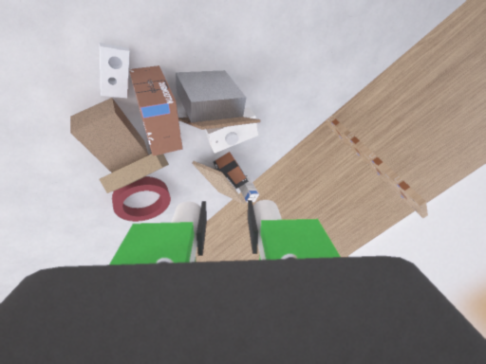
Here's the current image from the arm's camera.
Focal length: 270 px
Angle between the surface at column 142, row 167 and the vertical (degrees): 47
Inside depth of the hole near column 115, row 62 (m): 0.011
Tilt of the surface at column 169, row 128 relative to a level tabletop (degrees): 0
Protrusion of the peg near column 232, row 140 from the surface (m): 0.009
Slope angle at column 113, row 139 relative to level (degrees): 0
